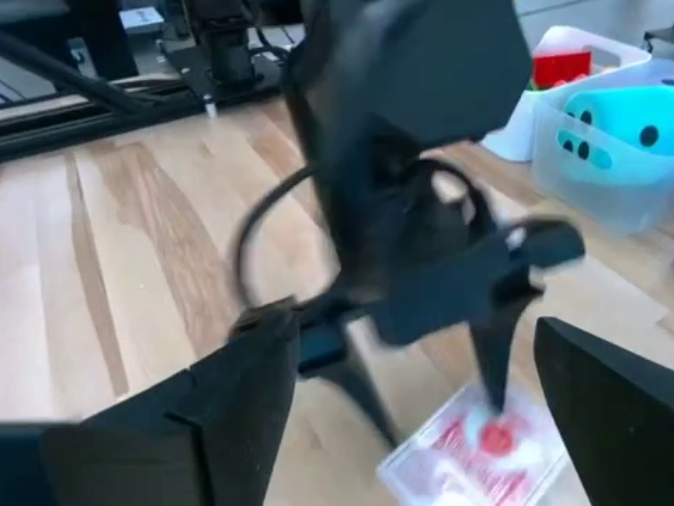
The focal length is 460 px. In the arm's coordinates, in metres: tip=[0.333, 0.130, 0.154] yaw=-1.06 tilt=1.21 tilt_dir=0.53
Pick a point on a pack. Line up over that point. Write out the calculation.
Pack: at (479, 443)
Where the gripper would land: below the image
Gap right in the image ≈ 0.041 m
Gap up in the image ≈ 0.055 m
Image right, in the arm's axes = (cos(yaw), sin(yaw)) = (cos(-1.06), sin(-1.06)) = (0.489, -0.872)
Image up, in the arm's axes = (-sin(yaw), cos(yaw)) = (0.872, 0.489)
Move = gap right × image right + gap up × image up = 0.041 × (0.489, -0.872) + 0.055 × (0.872, 0.489) = (0.068, -0.009) m
New position = tip + move = (0.333, 0.130) + (0.068, -0.009) = (0.401, 0.121) m
Length of the move = √(0.068² + (-0.009)²) = 0.069 m
Already lined up (within 0.02 m)? 0.069 ≥ 0.02, so no
